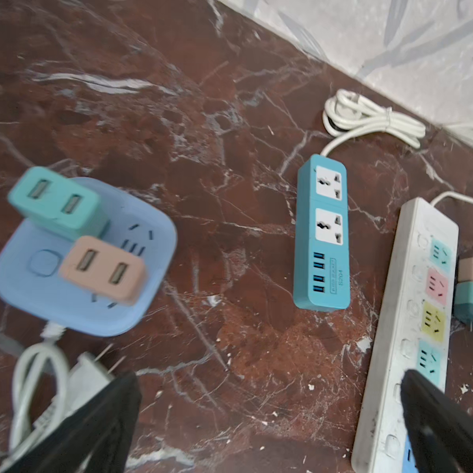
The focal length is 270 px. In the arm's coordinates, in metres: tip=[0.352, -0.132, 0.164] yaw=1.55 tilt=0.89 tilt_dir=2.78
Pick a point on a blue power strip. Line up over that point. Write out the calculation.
Blue power strip: at (323, 265)
Spot straight below the gripper: (198, 362)
Gap right in the picture ≈ 0.112 m
Gap up in the picture ≈ 0.082 m
Picture right, in the arm's axes = (cos(yaw), sin(yaw)) = (cos(1.55), sin(1.55)) = (0.021, 1.000)
Picture up, in the arm's axes = (-sin(yaw), cos(yaw)) = (-1.000, 0.021)
Move = gap right * picture right + gap up * picture up = 0.112 * (0.021, 1.000) + 0.082 * (-1.000, 0.021) = (-0.080, 0.114) m
Goal = tip + move = (0.352, -0.132) + (-0.080, 0.114) = (0.272, -0.018) m
Length of the move = sqrt((-0.080)^2 + 0.114^2) = 0.139 m
Lined up already (within 0.02 m)? 0.139 >= 0.02, so no
